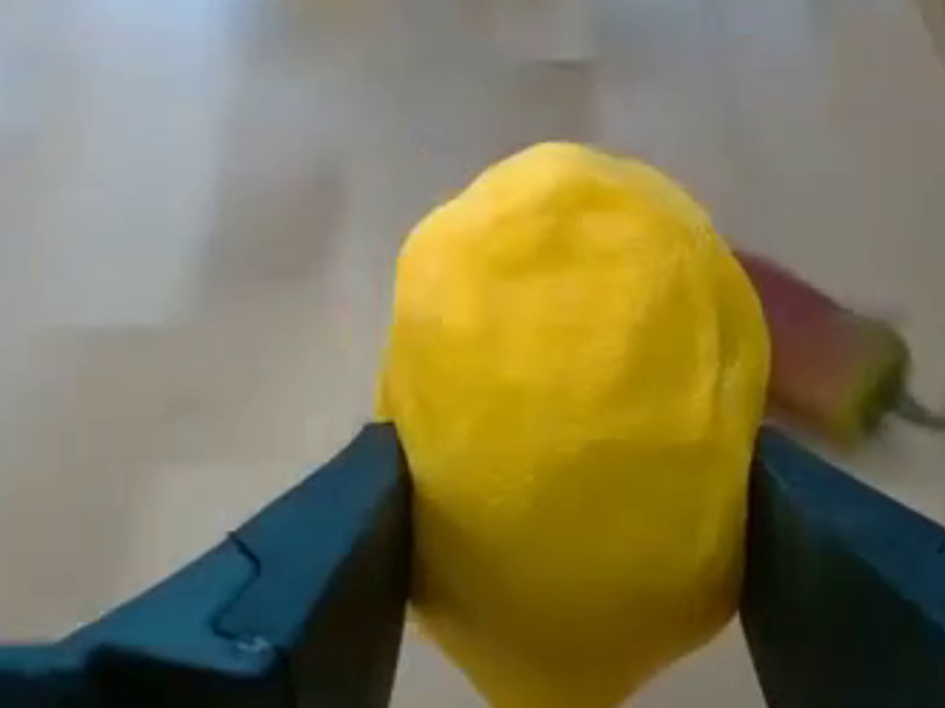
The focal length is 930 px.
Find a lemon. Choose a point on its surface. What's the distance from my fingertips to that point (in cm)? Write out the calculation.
Where the fingertips would meet: pixel (581, 461), depth ≈ 11.0 cm
Lemon: pixel (575, 375), depth ≈ 9.1 cm
Ahead = object depth - fingertip depth = 9.1 - 11.0 = -1.9 cm
Right of the fingertips ≈ -0.2 cm
Down from the fingertips ≈ -1.2 cm
Distance = √(ahead² + right² + down²) = √((-1.9)² + (-0.2)² + (-1.2)²) = 2.3 cm
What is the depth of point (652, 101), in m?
0.351
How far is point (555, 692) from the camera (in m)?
0.098
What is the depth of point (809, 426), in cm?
27.8
